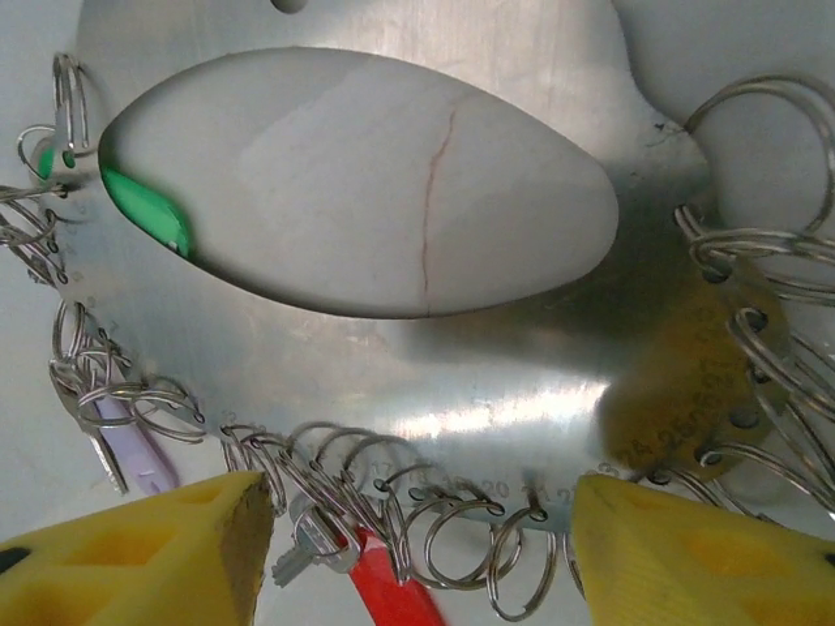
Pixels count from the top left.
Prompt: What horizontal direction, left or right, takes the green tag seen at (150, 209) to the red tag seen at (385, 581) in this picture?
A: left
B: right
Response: B

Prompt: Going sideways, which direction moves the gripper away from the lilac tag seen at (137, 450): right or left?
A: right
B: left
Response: A

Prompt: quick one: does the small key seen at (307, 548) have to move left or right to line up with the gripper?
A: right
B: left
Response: A

